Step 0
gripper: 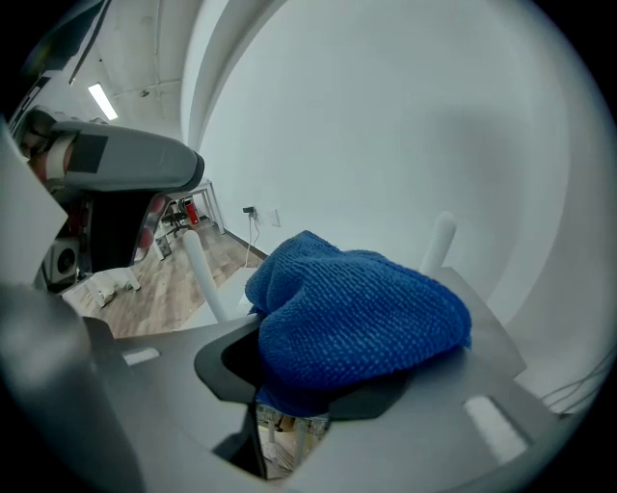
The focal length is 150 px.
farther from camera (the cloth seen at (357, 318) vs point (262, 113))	Point (262, 113)
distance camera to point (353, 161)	34 cm
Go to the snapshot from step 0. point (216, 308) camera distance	12 cm
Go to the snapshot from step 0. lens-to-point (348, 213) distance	41 cm
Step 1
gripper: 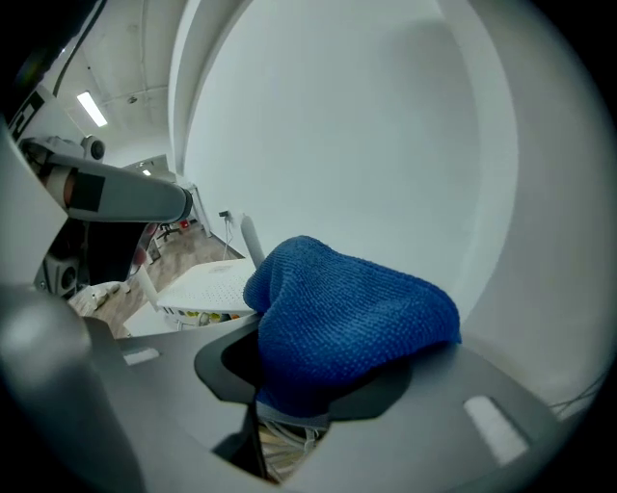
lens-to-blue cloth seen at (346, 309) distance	6 cm
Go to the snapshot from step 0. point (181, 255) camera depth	139 cm
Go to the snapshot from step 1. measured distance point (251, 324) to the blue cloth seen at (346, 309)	5 cm
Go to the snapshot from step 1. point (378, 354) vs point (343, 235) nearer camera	Point (378, 354)
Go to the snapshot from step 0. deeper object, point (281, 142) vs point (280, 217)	Point (280, 217)
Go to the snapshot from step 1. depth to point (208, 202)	128 cm
